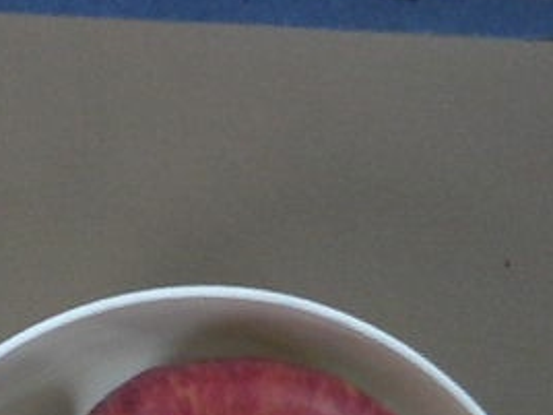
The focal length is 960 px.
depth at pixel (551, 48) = 21.0 cm
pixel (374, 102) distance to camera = 20.3 cm
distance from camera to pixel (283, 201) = 19.9 cm
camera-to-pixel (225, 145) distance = 19.9 cm
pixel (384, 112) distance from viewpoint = 20.4 cm
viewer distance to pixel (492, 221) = 20.5 cm
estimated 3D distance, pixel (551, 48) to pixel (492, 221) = 3.9 cm
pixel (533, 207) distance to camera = 20.6 cm
